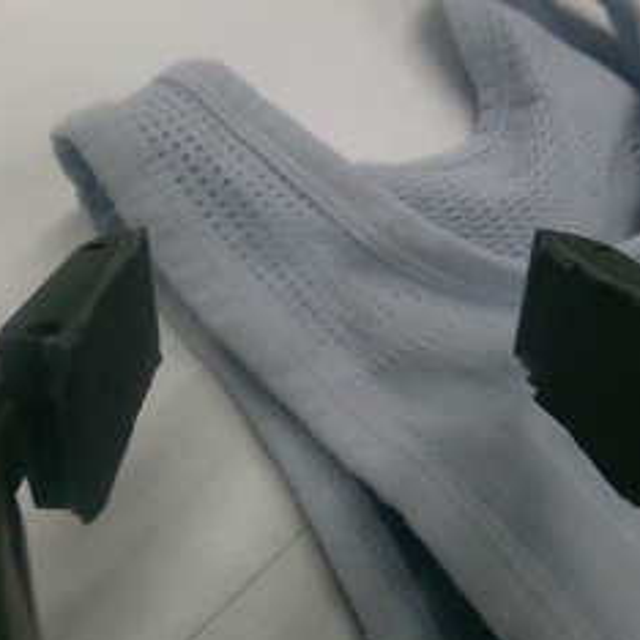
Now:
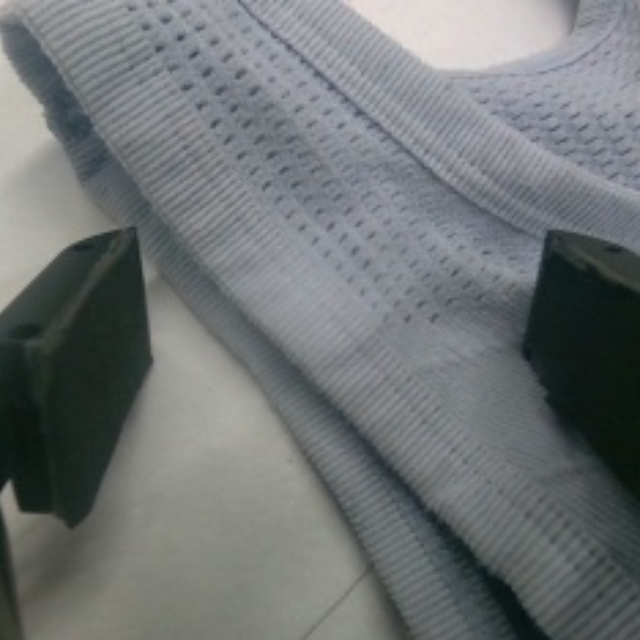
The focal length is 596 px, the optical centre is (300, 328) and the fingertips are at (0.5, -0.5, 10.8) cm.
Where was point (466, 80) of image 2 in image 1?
[387, 172]
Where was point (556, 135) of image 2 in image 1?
[451, 214]
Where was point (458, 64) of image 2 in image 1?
[385, 159]
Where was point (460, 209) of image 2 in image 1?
[376, 264]
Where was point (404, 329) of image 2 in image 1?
[334, 348]
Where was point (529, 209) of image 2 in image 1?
[424, 265]
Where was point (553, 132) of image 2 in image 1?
[449, 212]
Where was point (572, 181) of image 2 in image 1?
[452, 246]
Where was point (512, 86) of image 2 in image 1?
[420, 177]
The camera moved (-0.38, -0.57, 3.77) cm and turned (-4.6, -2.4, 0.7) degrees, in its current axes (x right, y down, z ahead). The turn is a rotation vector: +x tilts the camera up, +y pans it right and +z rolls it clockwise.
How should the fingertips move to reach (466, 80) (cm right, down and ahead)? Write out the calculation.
Same point in image 1: (387, 172)
Lens distortion: small
Corrected for the turn = (387, 172) rotated by (4.6, 2.4, -0.7) degrees = (413, 117)
Parallax in x = 413 - 466 = -53 px
Pixels from centre = 413 - 300 = 113 px
Depth = (focal length * move right - pixels from centre * move ahead) / parallax = (596 * (-0.38) - 113 * 3.77) / (-53) = (-226.48 - 426.01) / (-53) = -652.49 / (-53) = 12.3 cm
Right of the camera = (x - centre x) * depth / focal length = (466 - 300) * 12.3 / 596 = 3.4 cm
Down from the camera = (y - centre y) * depth / focal length = (80 - 328) * 12.3 / 596 = -5.1 cm
Offset = (right, down, depth) - fingertips = (3.4, -5.1, 12.3) - (0.5, -0.5, 10.8) = (2.9, -4.6, 1.5) cm
Between the fingers? no
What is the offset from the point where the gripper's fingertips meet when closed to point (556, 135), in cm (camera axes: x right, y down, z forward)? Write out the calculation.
Same point in image 1: (451, 214)
Lens distortion: small
Corrected for the turn = (451, 214) rotated by (4.6, 2.4, -0.7) degrees = (479, 160)
Parallax in x = 479 - 556 = -77 px
Pixels from centre = 479 - 300 = 179 px
Depth = (focal length * move right - pixels from centre * move ahead) / parallax = (596 * (-0.38) - 179 * 3.77) / (-77) = (-226.48 - 674.83) / (-77) = -901.31 / (-77) = 11.7 cm
Right of the camera = (x - centre x) * depth / focal length = (556 - 300) * 11.7 / 596 = 5.0 cm
Down from the camera = (y - centre y) * depth / focal length = (135 - 328) * 11.7 / 596 = -3.8 cm
Offset = (right, down, depth) - fingertips = (5.0, -3.8, 11.7) - (0.5, -0.5, 10.8) = (4.5, -3.3, 0.9) cm
Between the fingers? no
